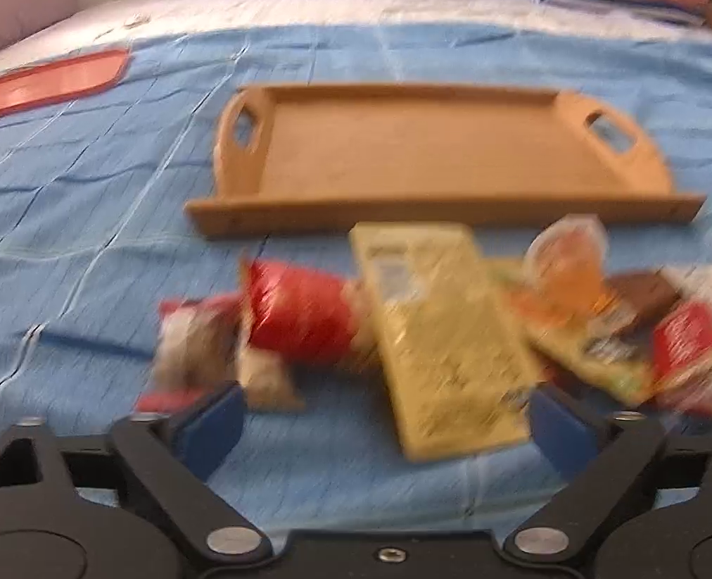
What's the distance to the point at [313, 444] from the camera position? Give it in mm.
208 mm.
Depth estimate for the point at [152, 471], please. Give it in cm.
7.8 cm.
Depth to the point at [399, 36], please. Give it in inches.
30.5 in.
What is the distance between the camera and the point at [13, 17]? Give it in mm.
1104 mm.
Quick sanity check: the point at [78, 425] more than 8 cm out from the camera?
Yes.
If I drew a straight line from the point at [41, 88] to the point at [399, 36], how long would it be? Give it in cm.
57.4 cm.
